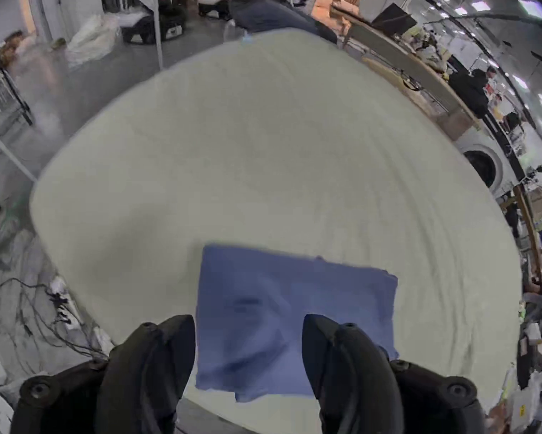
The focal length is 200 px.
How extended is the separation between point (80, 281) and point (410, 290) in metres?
0.482

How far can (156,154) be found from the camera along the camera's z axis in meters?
0.247

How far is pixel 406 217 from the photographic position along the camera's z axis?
0.328 metres

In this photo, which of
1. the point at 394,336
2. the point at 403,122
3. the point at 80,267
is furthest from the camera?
the point at 403,122

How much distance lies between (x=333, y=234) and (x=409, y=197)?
220 mm

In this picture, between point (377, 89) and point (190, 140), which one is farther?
point (377, 89)

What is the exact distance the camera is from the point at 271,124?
0.318m

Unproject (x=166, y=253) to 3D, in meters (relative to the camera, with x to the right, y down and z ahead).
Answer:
(-0.119, 0.041, 0.208)

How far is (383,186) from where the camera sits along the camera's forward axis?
33.7 centimetres

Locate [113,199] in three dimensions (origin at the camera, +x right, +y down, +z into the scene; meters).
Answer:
(-0.204, -0.025, 0.210)

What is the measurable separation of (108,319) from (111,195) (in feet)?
0.526

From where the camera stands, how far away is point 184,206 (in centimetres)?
23.3

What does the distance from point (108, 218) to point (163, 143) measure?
133 millimetres

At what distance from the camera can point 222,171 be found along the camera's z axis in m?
0.262

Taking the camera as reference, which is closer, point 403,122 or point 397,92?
point 403,122

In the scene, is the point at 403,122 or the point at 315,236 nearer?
the point at 315,236

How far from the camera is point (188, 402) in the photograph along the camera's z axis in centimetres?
15.5

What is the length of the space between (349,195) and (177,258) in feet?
0.854

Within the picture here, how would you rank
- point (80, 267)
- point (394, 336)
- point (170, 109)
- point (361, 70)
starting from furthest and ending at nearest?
point (361, 70), point (170, 109), point (394, 336), point (80, 267)

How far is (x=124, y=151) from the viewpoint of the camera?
23.6 centimetres

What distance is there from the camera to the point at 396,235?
0.303 m

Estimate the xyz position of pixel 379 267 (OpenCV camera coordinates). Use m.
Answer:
(0.164, 0.073, 0.272)

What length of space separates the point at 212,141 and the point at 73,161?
235 mm
